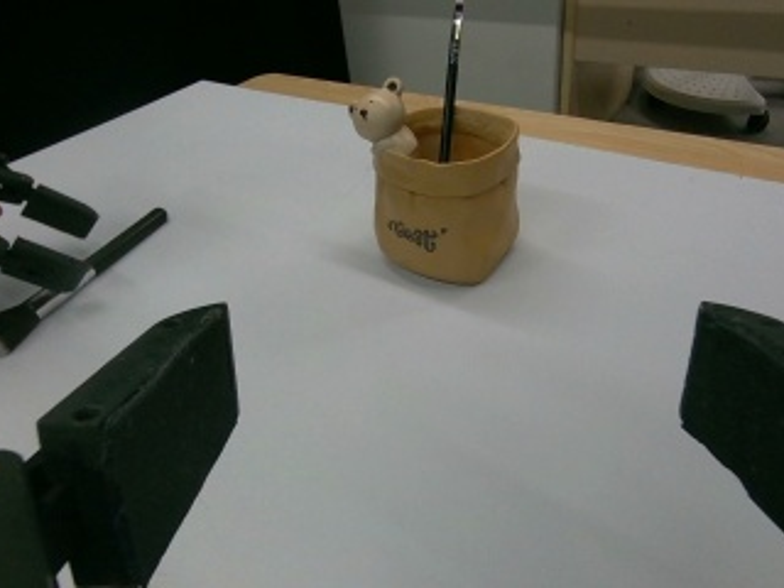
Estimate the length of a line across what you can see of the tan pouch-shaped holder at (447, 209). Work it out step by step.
Physical size ≈ 7.5 cm
Edges: (376, 196), (515, 196)
Size in the image = 515 - 376 = 139 px
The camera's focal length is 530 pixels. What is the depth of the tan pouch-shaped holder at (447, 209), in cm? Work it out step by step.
Distance from the camera = focal length · physical size / size in the image = 530 · 7.5 / 139 = 28.6 cm
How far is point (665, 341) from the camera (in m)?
0.25
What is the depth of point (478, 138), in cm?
30.5
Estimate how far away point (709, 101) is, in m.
1.64
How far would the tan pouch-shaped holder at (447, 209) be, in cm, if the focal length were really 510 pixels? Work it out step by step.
Distance from the camera = focal length · physical size / size in the image = 510 · 7.5 / 139 = 27.5 cm
